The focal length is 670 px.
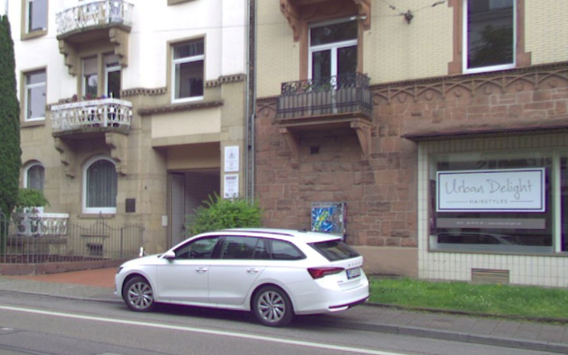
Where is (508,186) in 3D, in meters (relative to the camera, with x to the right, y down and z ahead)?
(5.17, 0.24, 17.33)

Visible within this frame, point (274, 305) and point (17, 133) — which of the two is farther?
point (17, 133)

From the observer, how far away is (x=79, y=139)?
75.8 feet

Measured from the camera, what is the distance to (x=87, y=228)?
22808 millimetres

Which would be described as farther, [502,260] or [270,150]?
[270,150]

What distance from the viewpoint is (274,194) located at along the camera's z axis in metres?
20.0

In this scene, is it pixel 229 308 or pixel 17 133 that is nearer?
pixel 229 308

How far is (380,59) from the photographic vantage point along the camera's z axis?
18.9 meters

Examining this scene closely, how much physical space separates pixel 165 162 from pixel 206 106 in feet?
9.37

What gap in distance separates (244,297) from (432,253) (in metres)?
8.52

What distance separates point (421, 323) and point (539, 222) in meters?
6.98

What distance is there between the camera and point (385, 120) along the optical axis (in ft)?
61.4

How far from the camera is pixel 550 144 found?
1702 cm

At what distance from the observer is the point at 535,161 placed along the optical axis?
19.6 m

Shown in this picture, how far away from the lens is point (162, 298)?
11.3 m

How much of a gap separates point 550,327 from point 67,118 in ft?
57.8

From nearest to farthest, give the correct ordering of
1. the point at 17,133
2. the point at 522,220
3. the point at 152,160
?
1. the point at 522,220
2. the point at 17,133
3. the point at 152,160

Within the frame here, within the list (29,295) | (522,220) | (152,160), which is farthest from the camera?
(152,160)

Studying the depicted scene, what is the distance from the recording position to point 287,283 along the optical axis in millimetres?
10297

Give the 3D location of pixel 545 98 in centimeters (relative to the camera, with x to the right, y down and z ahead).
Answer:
(588, -176, 1712)

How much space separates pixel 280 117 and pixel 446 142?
14.1 feet

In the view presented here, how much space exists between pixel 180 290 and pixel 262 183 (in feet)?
30.3

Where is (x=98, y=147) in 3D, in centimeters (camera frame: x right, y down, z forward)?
(-651, -106, 2282)
